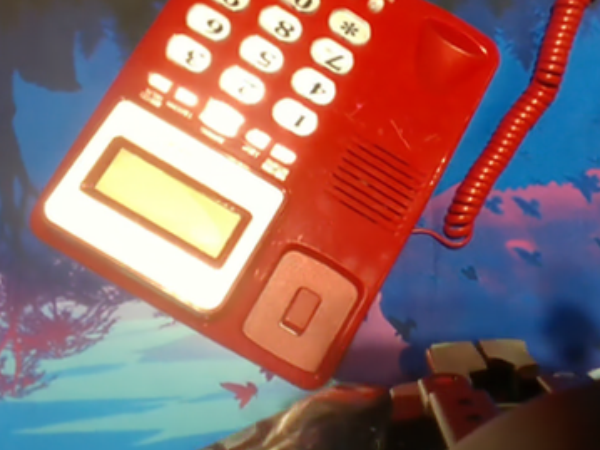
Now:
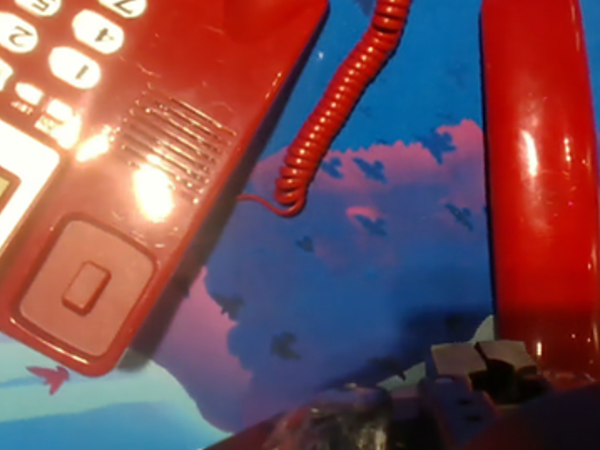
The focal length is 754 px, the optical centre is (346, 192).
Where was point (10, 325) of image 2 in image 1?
[238, 343]
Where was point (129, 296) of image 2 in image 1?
[337, 318]
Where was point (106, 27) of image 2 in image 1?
[319, 81]
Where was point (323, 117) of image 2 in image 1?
[491, 161]
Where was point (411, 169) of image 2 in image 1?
[564, 207]
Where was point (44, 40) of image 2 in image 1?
[268, 93]
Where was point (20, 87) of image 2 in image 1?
[250, 134]
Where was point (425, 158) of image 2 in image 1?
[576, 197]
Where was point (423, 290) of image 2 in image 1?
[574, 315]
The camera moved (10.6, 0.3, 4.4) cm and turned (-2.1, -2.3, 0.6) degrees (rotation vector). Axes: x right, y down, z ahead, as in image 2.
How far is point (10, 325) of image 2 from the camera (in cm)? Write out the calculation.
In image 1: (238, 343)
Lens distortion: small
Corrected for the turn = (238, 343) rotated by (2.1, 2.3, -0.6) degrees = (271, 315)
Disparity in x = 271 − 10 = 261 px
Pixels from centre = 271 − 346 = -75 px
Depth = (focal length × move right − pixels from centre × move ahead) ÷ disparity = (754 × 10.6 − (-75) × 4.4) ÷ 261 = (7992.4 − (-330)) ÷ 261 = 8322.4 ÷ 261 = 31.9 cm
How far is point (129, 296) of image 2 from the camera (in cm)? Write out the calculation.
In image 1: (337, 318)
Lens distortion: small
Corrected for the turn = (337, 318) rotated by (2.1, 2.3, -0.6) degrees = (368, 290)
Disparity in x = 368 − 129 = 239 px
Pixels from centre = 368 − 346 = 22 px
Depth = (focal length × move right − pixels from centre × move ahead) ÷ disparity = (754 × 10.6 − 22 × 4.4) ÷ 239 = (7992.4 − 96.8) ÷ 239 = 7895.6 ÷ 239 = 33.0 cm
